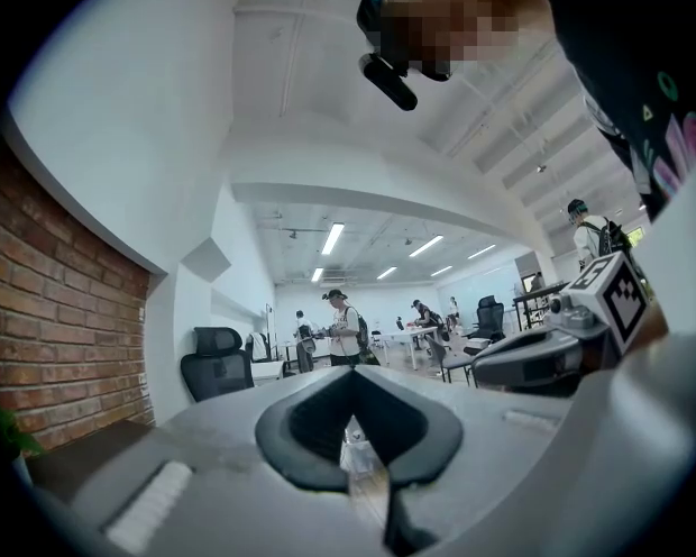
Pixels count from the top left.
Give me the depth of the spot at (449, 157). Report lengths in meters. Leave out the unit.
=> 2.23
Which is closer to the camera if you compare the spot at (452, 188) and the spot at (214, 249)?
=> spot at (214, 249)
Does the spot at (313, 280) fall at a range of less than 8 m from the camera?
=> yes
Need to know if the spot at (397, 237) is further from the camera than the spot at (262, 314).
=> yes
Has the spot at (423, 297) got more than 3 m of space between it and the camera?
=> yes
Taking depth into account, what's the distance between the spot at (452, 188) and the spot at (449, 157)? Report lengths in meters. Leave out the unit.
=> 0.91
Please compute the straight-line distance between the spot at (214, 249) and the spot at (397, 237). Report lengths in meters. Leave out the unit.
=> 3.87
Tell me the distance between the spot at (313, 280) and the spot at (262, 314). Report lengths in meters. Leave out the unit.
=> 2.11
